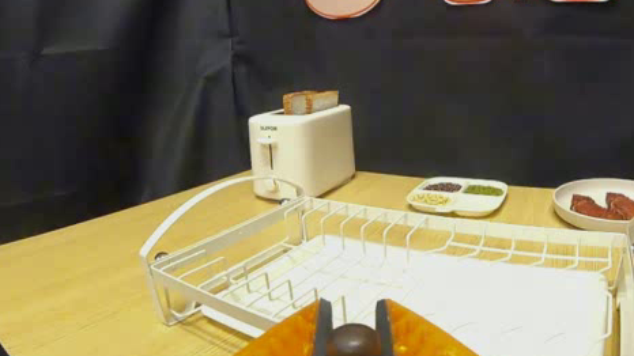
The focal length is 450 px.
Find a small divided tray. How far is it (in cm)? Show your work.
Pixel: (457, 196)
Endpoints: (410, 192), (504, 201)
Apparent size = √((504 − 410)² + (201 − 192)²) = 94 px
Actual size ≈ 15.5 cm
Depth = focal length × actual size ÷ apparent size = 450 × 15.5 ÷ 94 = 74.2 cm
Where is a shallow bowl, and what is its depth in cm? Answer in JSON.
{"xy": [614, 203], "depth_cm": 58.4}
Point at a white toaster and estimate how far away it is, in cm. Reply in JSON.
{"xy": [301, 150], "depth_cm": 69.9}
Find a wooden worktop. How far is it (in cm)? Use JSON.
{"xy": [65, 309], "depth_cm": 38.0}
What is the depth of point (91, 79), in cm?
92.9
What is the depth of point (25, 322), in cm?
33.7
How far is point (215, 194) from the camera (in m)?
0.81
